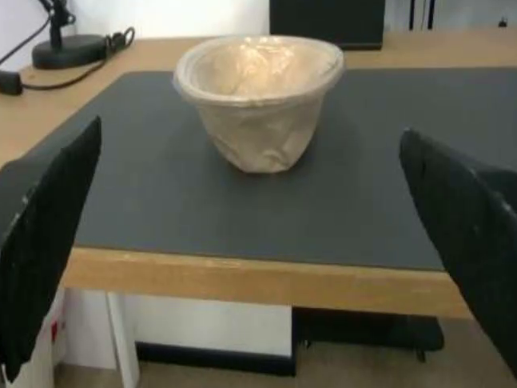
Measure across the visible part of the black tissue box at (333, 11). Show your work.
Real size ≈ 19.4 cm
Edge pixels: (269, 11), (383, 11)
Apparent size = 383 - 269 = 114 px
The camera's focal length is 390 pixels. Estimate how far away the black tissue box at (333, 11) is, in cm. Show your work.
Distance from the camera = focal length * real size / apparent size = 390 * 19.4 / 114 = 66.4 cm
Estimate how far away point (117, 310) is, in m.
1.126
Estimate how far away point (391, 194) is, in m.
0.307
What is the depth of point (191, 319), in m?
1.171
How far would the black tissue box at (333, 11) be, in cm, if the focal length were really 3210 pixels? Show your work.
Distance from the camera = focal length * real size / apparent size = 3210 * 19.4 / 114 = 546.3 cm
